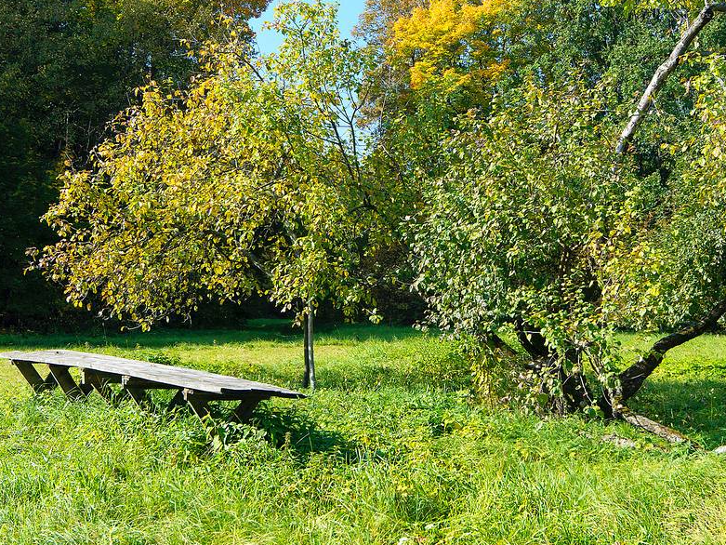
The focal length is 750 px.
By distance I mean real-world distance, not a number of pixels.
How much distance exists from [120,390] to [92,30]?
59.0ft

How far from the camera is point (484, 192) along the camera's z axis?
24.6 feet

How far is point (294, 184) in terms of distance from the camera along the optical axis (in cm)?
940

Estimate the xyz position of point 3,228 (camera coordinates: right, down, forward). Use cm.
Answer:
(-889, -108, 1950)

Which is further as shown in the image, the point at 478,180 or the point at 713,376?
the point at 713,376

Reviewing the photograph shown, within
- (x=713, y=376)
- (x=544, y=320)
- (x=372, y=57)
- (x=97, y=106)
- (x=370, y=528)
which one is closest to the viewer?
(x=370, y=528)

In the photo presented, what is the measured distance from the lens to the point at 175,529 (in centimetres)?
391

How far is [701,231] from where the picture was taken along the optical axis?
685 cm

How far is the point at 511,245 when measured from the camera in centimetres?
733

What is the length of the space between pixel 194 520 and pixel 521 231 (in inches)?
174

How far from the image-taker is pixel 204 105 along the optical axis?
1031cm

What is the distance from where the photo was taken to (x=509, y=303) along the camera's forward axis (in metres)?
7.21

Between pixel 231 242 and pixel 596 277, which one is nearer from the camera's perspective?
pixel 596 277

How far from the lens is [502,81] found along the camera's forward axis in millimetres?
21796

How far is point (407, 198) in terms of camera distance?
31.9 ft

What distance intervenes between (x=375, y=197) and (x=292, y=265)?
1499 mm

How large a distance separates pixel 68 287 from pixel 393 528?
7995mm

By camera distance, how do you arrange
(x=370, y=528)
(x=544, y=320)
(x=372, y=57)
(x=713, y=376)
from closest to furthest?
(x=370, y=528), (x=544, y=320), (x=372, y=57), (x=713, y=376)

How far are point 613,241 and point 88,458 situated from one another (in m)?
4.83

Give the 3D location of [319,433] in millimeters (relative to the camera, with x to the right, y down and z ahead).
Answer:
(-352, 1320, 6160)

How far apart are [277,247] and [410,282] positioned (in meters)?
1.79

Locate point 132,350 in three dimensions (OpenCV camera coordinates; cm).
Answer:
(-467, 159, 1570)

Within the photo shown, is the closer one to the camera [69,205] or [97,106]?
[69,205]
